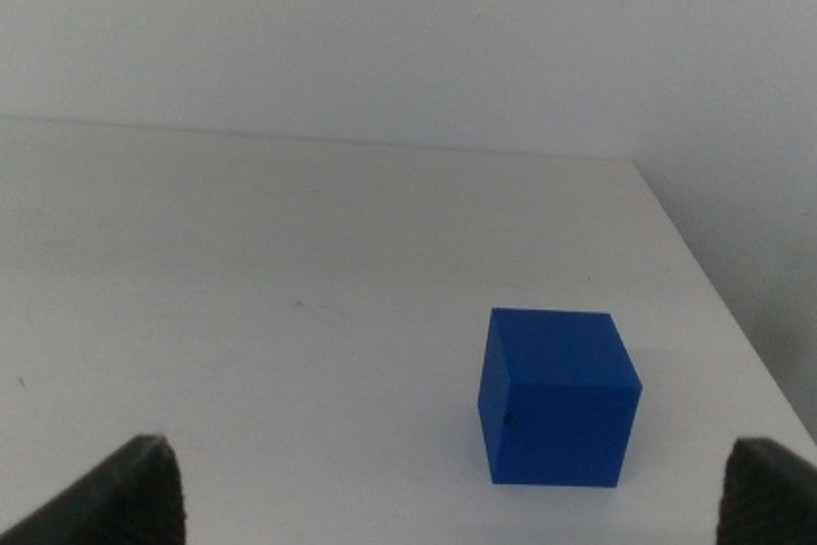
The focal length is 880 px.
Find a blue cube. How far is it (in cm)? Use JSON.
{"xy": [561, 398], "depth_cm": 32.3}
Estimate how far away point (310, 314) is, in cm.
43.9
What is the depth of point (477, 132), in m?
0.637
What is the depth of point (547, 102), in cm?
62.8
